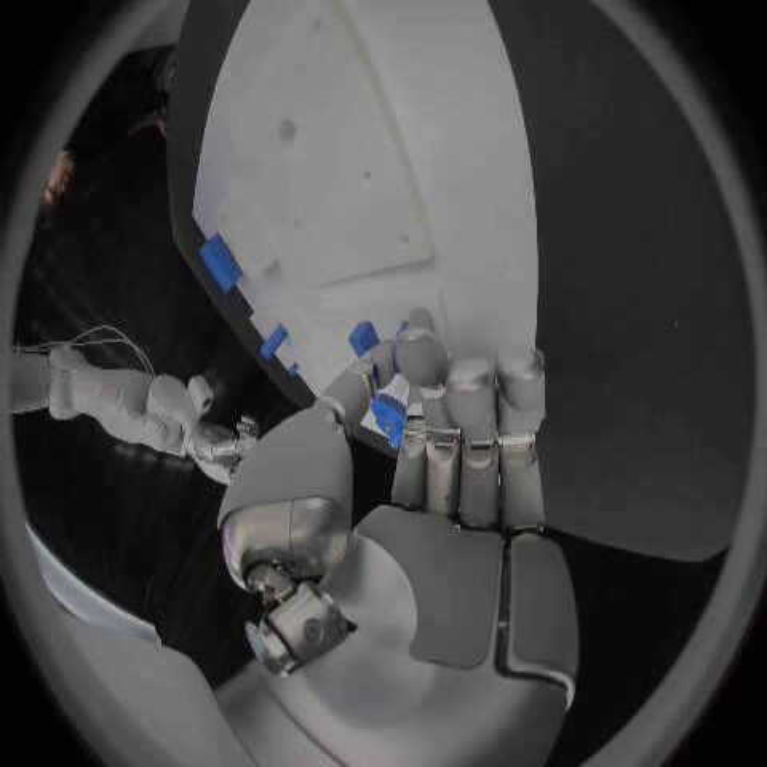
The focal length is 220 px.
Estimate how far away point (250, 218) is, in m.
0.155
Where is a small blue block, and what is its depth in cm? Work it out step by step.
Pixel: (363, 336)
Opposite edges: (352, 346), (375, 329)
Span in the image = √((375 − 352)² + (346 − 329)²) = 29 px
Physical span ≈ 2.0 cm
Depth = focal length × physical span / span in the image = 220 × 2.0 / 29 = 15.2 cm
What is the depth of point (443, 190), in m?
0.083
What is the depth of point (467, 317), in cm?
12.1
